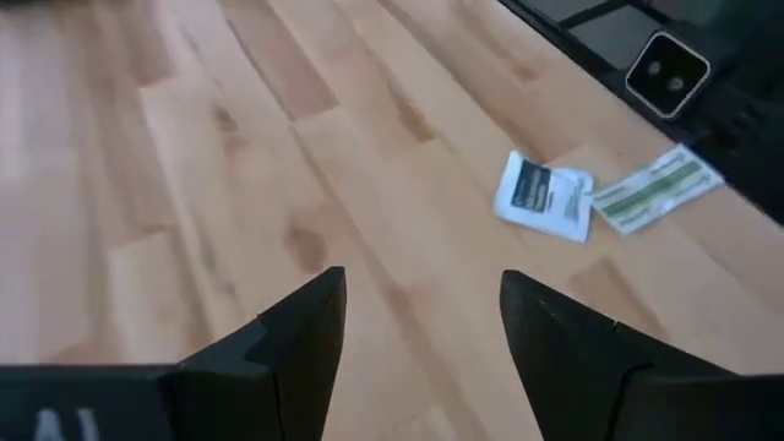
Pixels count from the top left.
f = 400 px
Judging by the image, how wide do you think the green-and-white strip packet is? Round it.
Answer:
3 cm
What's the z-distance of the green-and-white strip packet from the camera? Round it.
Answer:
25 cm
